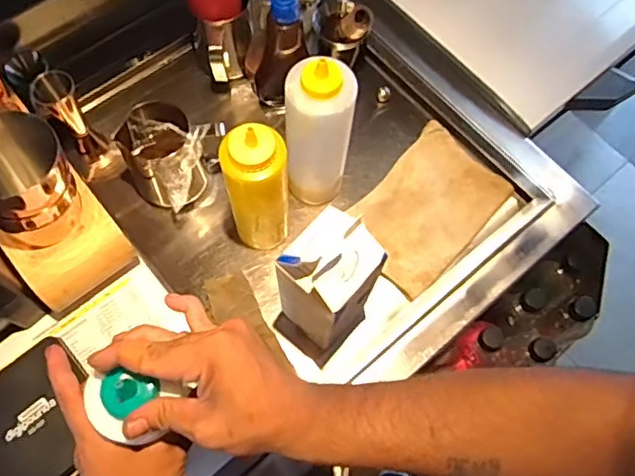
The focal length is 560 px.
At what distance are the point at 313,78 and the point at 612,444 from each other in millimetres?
376

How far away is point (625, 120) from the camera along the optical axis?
5.325 feet

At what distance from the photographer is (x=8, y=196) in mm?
511

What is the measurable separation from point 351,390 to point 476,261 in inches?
13.21

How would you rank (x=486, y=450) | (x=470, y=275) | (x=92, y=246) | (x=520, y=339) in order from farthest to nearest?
(x=520, y=339) → (x=470, y=275) → (x=92, y=246) → (x=486, y=450)

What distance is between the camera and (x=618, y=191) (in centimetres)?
160.9

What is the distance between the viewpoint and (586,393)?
0.346 m

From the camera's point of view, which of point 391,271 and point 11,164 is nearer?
point 11,164

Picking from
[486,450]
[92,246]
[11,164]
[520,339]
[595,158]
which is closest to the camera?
[486,450]

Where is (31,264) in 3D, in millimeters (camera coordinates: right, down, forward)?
(-288, 27, 568)

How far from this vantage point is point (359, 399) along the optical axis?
1.276ft

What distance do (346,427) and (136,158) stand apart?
15.30 inches

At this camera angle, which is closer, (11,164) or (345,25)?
(11,164)

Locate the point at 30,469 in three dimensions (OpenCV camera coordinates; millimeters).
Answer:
(-282, 228, 550)

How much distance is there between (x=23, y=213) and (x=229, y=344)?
279mm

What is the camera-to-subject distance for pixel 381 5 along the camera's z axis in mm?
776

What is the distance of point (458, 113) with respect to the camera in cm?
73.7

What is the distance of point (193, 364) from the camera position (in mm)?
373

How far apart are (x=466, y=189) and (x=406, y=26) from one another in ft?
0.795

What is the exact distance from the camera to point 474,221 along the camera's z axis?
27.56 inches

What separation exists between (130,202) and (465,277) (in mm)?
421

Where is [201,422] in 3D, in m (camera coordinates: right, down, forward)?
(-0.077, 0.122, 0.371)

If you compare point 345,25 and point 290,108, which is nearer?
point 290,108
